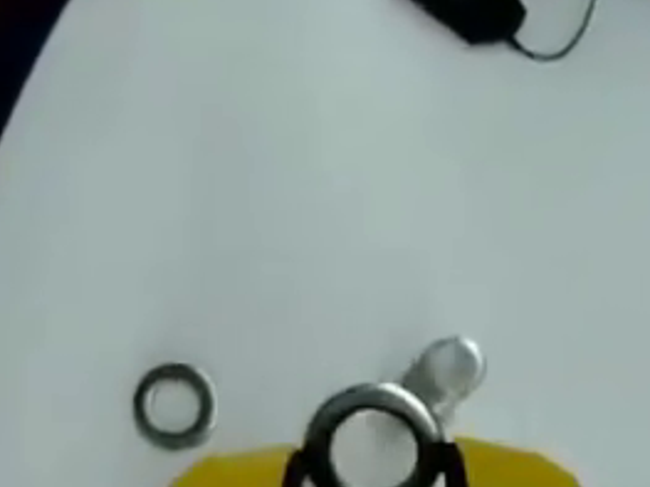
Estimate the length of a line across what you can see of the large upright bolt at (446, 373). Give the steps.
True size ≈ 1.9 cm
Edges: (421, 351), (470, 394)
Size in the image = √((470 − 421)² + (394 − 351)²) = 65 px
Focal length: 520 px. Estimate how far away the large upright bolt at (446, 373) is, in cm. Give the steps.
Depth = focal length × true size / size in the image = 520 × 1.9 / 65 = 15.2 cm
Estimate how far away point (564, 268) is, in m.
0.238
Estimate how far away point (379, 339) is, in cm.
21.5
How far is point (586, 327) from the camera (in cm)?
22.4
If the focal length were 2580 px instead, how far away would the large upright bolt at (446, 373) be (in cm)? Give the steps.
Depth = focal length × true size / size in the image = 2580 × 1.9 / 65 = 75.4 cm
